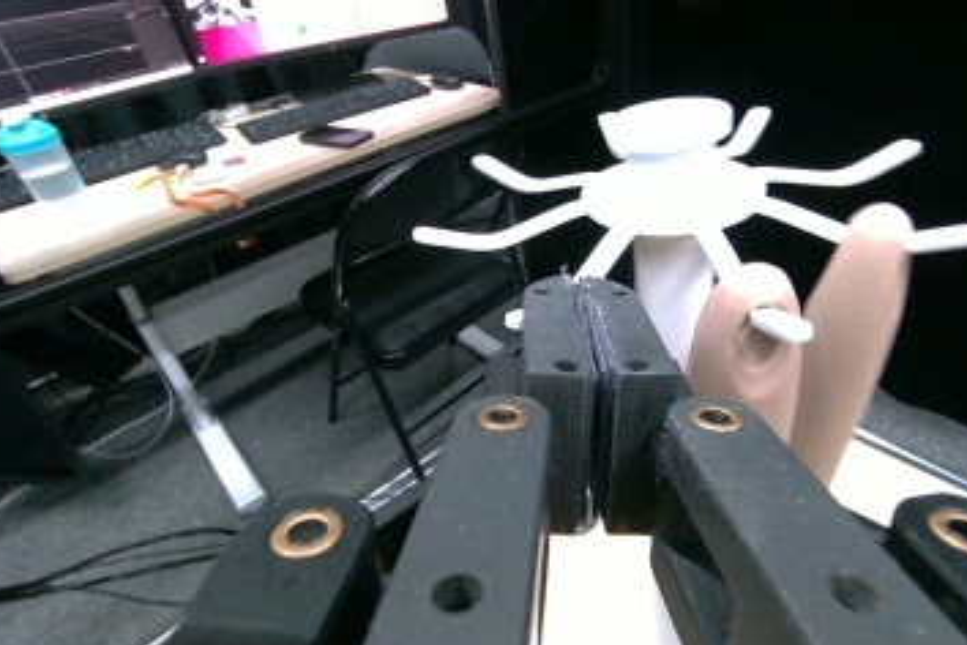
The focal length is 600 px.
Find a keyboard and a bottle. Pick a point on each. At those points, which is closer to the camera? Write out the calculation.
Keyboard: pixel (326, 105), depth: about 142.0 cm
Bottle: pixel (36, 157), depth: about 99.4 cm
Compare the depths: 99.4 < 142.0
Closer to the camera: bottle
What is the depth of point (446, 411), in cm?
161.1
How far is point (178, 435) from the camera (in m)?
1.620
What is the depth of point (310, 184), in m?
1.035
